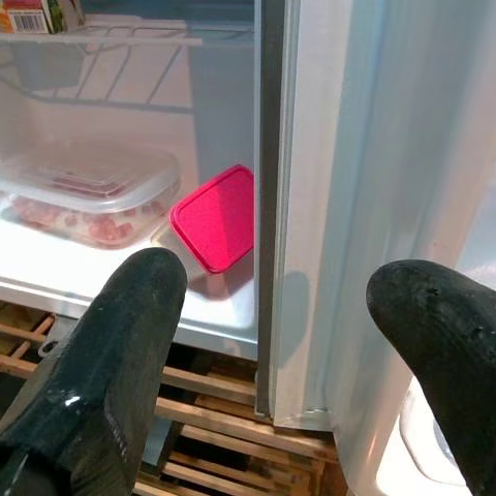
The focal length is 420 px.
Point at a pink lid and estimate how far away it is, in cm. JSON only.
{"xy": [213, 219], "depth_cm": 31.6}
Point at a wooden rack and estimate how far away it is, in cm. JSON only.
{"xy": [224, 405], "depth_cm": 30.7}
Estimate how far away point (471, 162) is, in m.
0.092
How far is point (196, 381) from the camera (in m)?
0.312
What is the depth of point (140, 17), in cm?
42.5
